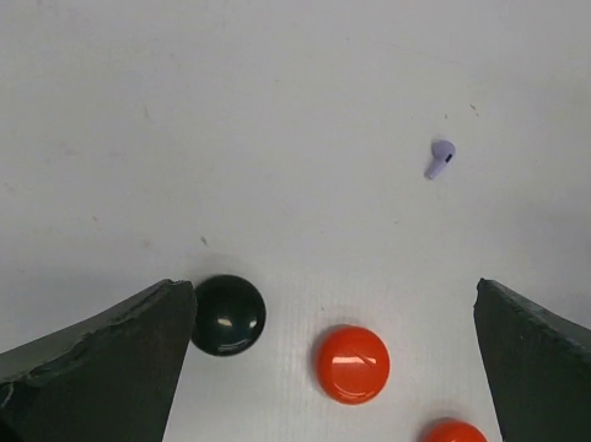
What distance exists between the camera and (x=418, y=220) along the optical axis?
0.349 m

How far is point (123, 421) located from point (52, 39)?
28.3 cm

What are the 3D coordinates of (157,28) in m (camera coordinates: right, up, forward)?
(-0.091, 0.128, 0.330)

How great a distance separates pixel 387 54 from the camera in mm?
369

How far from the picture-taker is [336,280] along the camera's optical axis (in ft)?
1.067

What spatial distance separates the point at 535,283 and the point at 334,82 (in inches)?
8.58

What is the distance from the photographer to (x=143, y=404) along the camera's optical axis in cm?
11.5

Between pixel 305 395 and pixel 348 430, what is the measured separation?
0.037 meters

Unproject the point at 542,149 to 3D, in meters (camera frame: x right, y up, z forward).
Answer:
(0.207, 0.060, 0.389)

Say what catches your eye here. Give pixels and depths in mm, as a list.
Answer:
- black round disc [226,314]: 286 mm

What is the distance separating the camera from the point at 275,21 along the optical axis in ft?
1.154

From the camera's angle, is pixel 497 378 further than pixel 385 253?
No

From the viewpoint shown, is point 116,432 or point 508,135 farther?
point 508,135

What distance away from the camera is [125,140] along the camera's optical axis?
311 millimetres

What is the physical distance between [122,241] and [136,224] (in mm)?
13

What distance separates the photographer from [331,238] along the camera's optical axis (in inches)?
13.00

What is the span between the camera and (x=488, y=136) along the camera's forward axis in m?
0.378

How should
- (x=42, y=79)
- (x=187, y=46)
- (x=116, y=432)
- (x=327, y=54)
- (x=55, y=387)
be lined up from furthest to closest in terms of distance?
(x=327, y=54), (x=187, y=46), (x=42, y=79), (x=116, y=432), (x=55, y=387)
